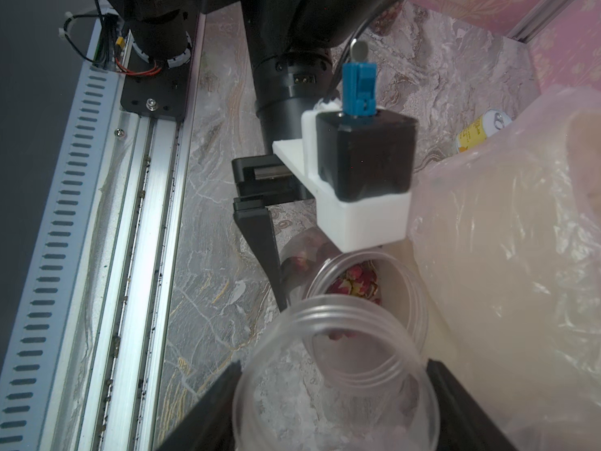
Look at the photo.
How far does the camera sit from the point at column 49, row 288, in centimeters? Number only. 31.0
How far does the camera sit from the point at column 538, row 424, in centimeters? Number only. 13.2
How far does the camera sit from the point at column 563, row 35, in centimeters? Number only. 55.4
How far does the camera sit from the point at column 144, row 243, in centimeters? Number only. 33.8
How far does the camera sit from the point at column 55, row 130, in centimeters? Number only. 34.8
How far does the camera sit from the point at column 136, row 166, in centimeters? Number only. 35.6
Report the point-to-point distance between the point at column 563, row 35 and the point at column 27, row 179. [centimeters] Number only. 98.8
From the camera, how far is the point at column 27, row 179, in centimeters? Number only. 33.1
